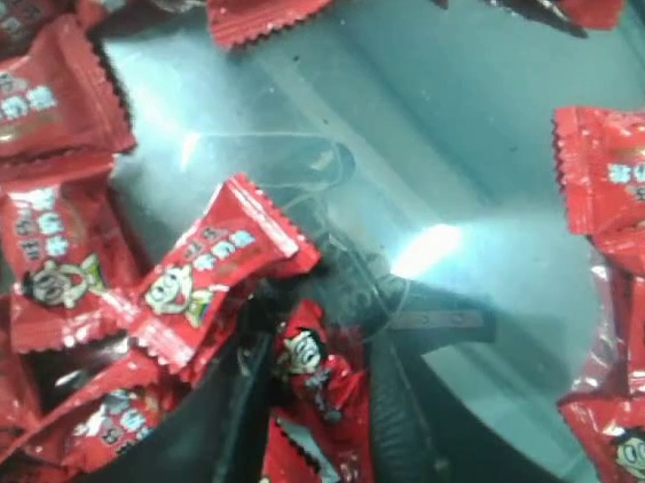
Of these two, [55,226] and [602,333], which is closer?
[55,226]

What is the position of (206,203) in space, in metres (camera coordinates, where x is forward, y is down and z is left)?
(0.130, -0.009, 0.027)

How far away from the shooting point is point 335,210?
0.13 meters

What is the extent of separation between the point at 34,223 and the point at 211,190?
0.04 m

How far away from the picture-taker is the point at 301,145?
0.425ft

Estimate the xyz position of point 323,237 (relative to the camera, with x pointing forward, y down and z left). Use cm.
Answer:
(13.3, -0.1, 0.0)

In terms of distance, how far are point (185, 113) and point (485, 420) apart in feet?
0.34

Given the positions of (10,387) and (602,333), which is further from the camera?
(602,333)

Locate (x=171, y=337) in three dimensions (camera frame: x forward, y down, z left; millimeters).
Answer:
(115, 19, 30)

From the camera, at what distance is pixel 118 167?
0.420 ft

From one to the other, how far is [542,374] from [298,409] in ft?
0.21

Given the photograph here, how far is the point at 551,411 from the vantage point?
5.60 inches

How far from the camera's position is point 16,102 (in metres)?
0.11

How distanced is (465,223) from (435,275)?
1.4 centimetres

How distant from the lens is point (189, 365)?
0.12m

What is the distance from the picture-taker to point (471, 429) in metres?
0.08

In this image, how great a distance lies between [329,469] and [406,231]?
5.5 cm

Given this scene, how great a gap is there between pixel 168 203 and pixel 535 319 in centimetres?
9.2

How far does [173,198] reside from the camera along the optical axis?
0.13m

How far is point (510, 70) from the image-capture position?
0.424 ft
